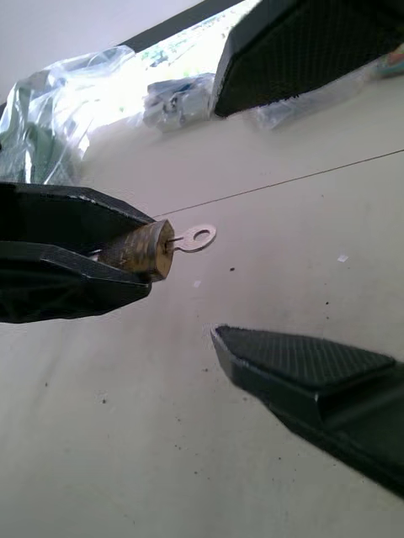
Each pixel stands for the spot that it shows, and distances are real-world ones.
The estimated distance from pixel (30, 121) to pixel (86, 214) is 0.453 meters.
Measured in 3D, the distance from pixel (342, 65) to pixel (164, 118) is 0.389 meters.
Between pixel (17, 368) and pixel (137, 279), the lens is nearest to pixel (137, 279).
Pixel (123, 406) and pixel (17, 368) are 0.112 meters apart.
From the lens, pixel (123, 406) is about 0.189 meters away.
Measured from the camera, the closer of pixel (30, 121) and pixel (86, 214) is pixel (86, 214).
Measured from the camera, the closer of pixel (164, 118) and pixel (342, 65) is pixel (342, 65).
